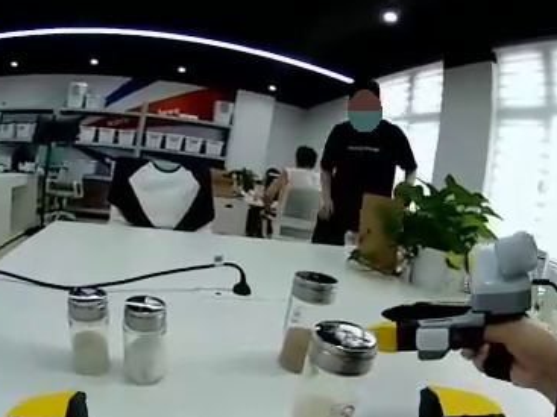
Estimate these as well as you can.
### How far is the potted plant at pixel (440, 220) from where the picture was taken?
86 centimetres or so.

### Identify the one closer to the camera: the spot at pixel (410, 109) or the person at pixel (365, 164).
The nearer one is the person at pixel (365, 164).

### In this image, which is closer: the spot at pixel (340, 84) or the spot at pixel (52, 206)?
The spot at pixel (52, 206) is closer to the camera.

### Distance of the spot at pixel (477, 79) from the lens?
Roughly 240 centimetres from the viewpoint.

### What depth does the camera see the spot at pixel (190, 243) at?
The depth is 97 centimetres.

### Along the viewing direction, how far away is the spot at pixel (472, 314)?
Maybe 24 centimetres.

